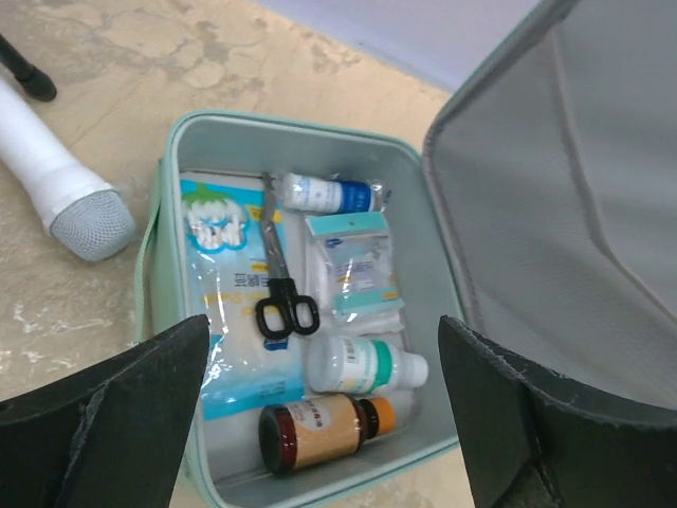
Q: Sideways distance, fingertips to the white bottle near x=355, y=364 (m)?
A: 0.017 right
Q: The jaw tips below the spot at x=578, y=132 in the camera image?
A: yes
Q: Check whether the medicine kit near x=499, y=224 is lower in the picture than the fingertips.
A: no
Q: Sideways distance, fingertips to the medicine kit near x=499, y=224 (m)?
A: 0.120 right
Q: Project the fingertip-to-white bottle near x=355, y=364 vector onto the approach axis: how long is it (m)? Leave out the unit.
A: 0.066
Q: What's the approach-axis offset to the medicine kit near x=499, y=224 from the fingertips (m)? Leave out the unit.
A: 0.133
